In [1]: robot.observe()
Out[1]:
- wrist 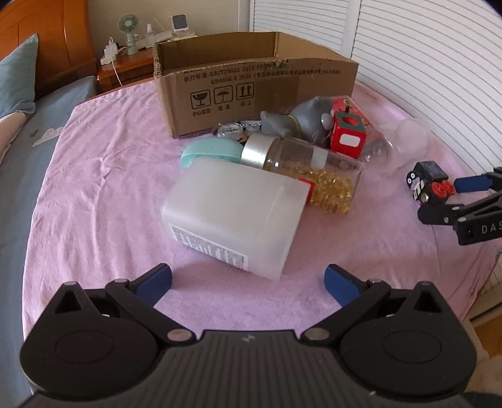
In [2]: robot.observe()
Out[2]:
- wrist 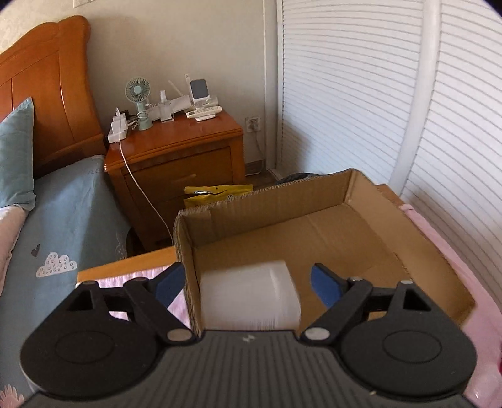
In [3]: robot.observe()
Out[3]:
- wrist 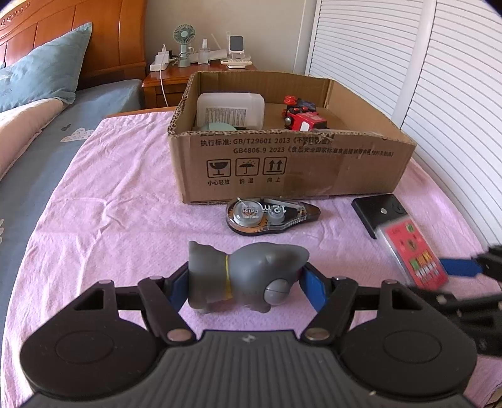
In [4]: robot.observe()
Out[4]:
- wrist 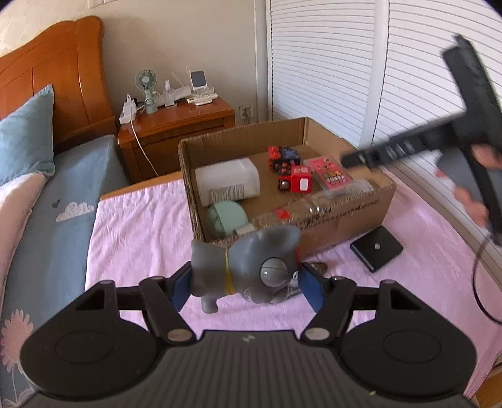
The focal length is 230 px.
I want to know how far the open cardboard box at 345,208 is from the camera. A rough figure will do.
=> 237 millimeters
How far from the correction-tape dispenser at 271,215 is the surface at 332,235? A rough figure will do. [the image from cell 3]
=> 61 millimeters
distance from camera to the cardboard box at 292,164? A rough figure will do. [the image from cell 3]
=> 200 millimeters
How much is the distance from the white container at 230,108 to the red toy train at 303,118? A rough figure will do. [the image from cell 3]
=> 89 millimeters
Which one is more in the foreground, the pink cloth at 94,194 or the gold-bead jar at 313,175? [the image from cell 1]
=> the gold-bead jar
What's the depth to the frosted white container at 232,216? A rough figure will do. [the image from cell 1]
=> 130 millimeters
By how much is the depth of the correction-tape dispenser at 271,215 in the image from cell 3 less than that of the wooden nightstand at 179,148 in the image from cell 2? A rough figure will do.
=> 484 millimeters
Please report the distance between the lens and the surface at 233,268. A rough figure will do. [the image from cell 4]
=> 127 millimeters
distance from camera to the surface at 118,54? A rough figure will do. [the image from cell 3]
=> 724 millimeters
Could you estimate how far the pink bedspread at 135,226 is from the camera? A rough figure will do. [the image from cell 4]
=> 331 millimeters
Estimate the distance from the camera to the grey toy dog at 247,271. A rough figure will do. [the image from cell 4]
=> 122 millimeters
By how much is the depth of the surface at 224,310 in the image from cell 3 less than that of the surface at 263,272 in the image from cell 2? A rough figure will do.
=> 53 millimeters
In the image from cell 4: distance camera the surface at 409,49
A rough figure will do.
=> 365 millimeters
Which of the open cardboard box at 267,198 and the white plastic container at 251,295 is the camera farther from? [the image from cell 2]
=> the open cardboard box
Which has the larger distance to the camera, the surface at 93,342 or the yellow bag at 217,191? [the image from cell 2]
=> the yellow bag at 217,191
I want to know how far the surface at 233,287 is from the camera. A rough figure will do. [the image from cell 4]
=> 130 millimeters
